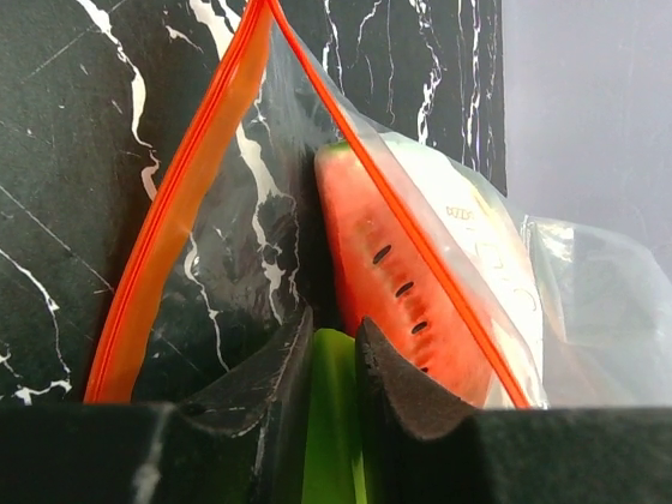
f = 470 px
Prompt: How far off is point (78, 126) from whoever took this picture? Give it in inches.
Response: Roughly 3.7 in.

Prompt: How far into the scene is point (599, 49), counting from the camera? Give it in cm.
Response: I'd estimate 45.8 cm.

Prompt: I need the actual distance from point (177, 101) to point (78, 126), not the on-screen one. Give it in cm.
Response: ~2.7 cm

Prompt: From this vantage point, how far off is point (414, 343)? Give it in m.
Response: I'd estimate 0.143 m.

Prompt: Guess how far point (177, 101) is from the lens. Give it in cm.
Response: About 11.5 cm from the camera.

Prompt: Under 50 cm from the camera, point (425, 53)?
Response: Yes.

